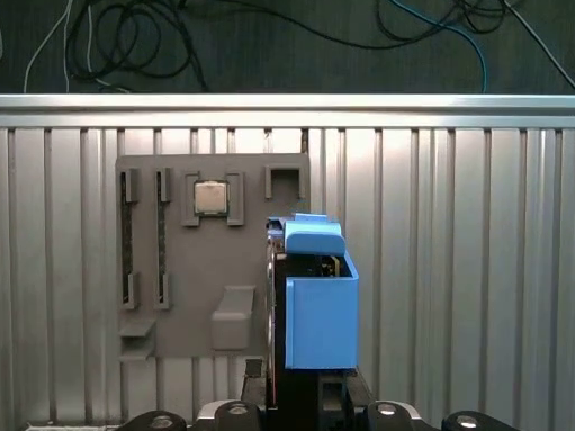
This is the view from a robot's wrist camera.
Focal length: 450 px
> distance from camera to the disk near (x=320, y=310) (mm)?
about 123 mm
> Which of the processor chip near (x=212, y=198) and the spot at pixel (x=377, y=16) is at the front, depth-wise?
the processor chip near (x=212, y=198)
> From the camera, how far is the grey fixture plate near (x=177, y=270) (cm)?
about 47.6 cm
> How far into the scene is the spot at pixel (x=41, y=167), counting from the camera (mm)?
about 473 mm
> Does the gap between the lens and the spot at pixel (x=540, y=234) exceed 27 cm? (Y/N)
Y
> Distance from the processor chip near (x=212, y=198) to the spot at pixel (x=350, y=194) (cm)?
about 14.9 cm
